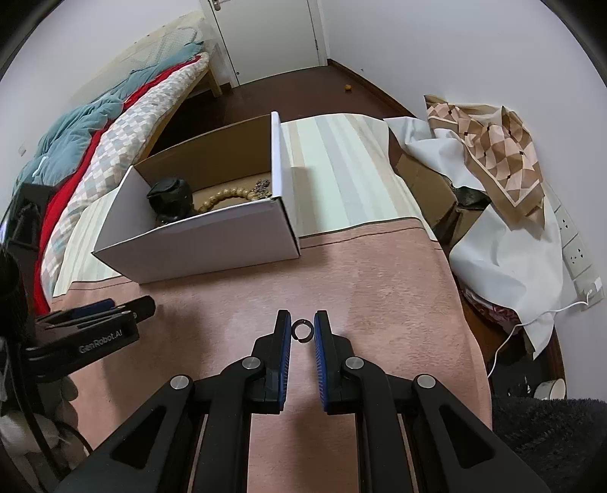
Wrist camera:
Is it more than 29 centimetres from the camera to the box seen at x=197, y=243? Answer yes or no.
No.
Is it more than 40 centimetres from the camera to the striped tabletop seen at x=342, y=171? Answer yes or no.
No.
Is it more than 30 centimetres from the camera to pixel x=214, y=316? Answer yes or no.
No.
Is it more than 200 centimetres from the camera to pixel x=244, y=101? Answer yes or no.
No.
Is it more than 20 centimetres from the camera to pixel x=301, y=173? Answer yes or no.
Yes.
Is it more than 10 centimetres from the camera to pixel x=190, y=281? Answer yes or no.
Yes.
